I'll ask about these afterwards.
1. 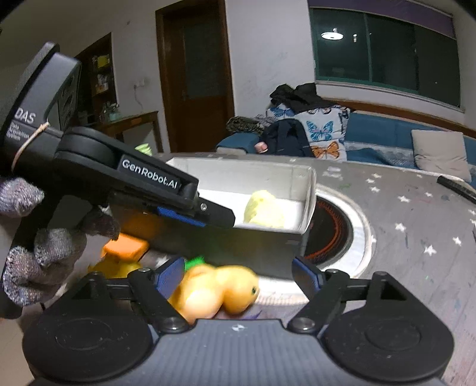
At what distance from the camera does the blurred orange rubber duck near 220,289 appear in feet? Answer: 0.6
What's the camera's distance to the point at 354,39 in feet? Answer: 5.7
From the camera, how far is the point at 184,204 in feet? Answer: 0.4
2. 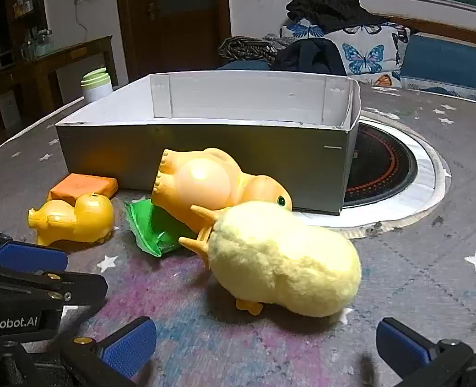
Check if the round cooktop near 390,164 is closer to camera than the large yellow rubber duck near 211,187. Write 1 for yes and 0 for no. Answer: 0
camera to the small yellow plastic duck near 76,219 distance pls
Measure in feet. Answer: 0.8
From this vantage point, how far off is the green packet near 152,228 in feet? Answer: 0.7
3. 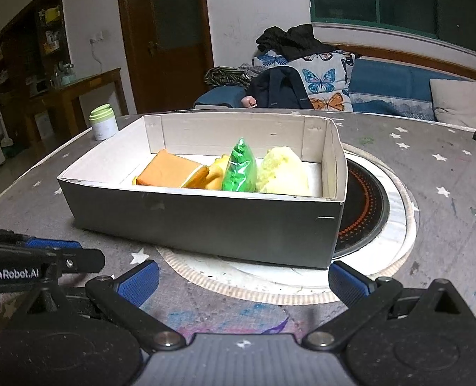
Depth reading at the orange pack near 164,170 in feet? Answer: 0.7
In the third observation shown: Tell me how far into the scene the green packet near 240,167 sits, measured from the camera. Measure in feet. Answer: 0.7
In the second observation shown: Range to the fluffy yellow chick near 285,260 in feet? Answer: 0.5
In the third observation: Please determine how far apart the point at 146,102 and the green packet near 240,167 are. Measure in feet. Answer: 8.1
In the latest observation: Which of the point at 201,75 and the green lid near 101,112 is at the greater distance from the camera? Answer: point at 201,75
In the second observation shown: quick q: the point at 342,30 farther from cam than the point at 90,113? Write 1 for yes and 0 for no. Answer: 1
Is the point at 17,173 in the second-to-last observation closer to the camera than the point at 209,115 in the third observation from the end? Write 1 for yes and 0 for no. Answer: 1
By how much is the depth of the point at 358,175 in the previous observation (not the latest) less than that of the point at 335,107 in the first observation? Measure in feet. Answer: 3.8
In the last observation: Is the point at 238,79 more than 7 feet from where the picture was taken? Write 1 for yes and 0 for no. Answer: 0
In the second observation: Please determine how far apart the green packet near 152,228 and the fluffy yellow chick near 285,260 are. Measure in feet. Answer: 0.4
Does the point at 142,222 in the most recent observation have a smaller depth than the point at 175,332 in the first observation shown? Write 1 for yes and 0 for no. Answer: 0
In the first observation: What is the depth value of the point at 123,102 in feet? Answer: 7.9
